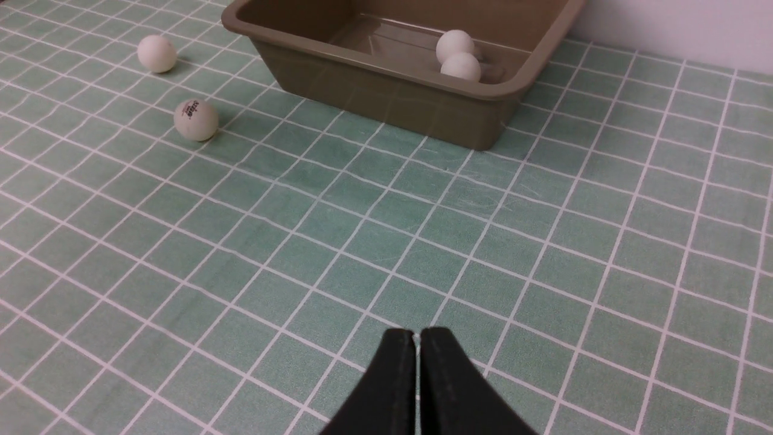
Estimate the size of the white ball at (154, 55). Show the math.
Real size ≈ 4.0 cm
Edges: (144, 66), (169, 41)
Apparent size = √((169 − 144)² + (66 − 41)²) = 35 px
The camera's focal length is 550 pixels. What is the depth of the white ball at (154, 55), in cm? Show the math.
Distance = focal length × real size / apparent size = 550 × 4.0 / 35 = 62.9 cm
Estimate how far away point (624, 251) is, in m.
0.43
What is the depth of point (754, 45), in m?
0.54
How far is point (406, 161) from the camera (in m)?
0.52
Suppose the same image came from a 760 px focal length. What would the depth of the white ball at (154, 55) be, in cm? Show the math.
Distance = focal length × real size / apparent size = 760 × 4.0 / 35 = 86.9 cm
